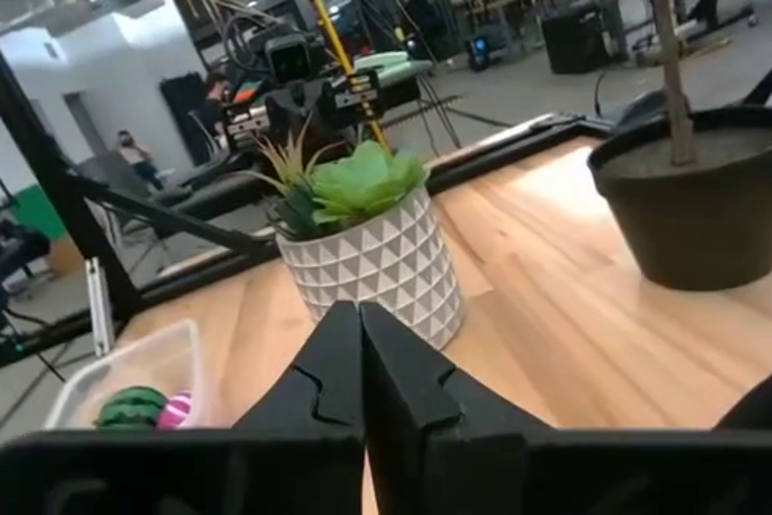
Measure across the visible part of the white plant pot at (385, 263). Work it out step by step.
Real span ≈ 12.3 cm
Edges: (309, 308), (451, 261)
Span in pixels = √((451 − 309)² + (308 − 261)²) = 150 px
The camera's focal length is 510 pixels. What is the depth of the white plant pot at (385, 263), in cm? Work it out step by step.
Depth = focal length × real span ÷ span in pixels = 510 × 12.3 ÷ 150 = 41.8 cm
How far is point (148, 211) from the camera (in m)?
0.785
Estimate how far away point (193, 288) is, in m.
0.817
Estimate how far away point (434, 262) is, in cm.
40.6
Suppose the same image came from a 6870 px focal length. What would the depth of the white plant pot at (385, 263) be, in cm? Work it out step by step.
Depth = focal length × real span ÷ span in pixels = 6870 × 12.3 ÷ 150 = 563.3 cm
